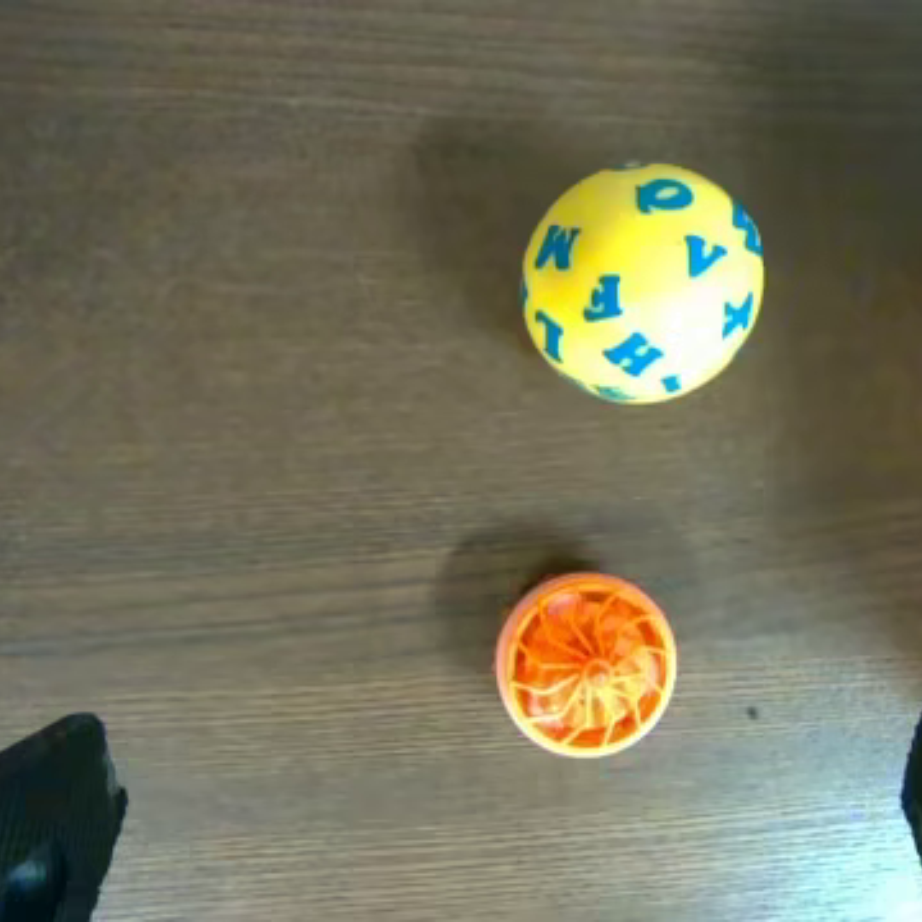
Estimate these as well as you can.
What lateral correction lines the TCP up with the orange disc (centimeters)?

2.0 centimeters to the right

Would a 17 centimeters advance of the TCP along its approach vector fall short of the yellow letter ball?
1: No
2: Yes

1

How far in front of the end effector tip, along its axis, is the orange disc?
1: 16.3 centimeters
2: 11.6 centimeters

2

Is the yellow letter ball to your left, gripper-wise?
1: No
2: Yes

1

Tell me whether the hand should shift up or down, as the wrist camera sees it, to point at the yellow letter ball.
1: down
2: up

2

